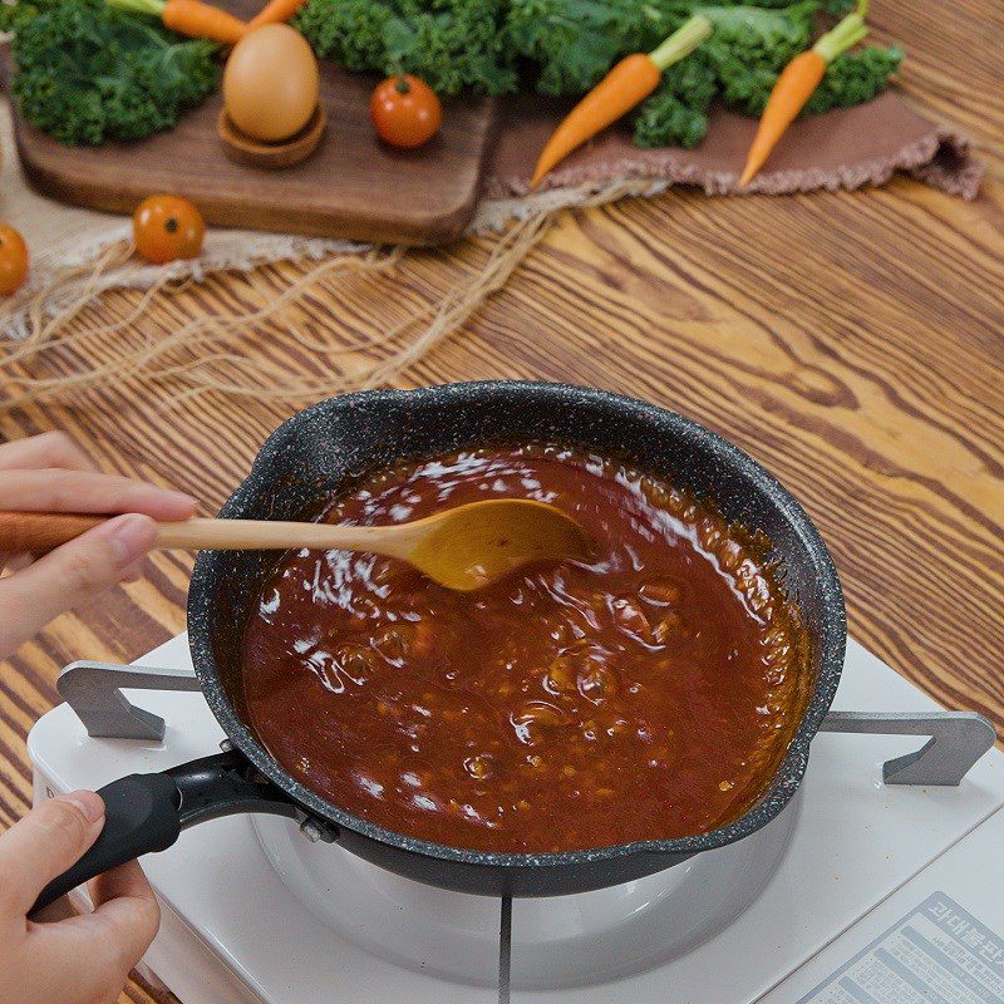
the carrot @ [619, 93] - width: 2 cm
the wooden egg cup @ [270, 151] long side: 5 cm
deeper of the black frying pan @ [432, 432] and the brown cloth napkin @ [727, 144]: The brown cloth napkin
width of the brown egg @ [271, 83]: 5 cm
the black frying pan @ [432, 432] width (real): 19 cm
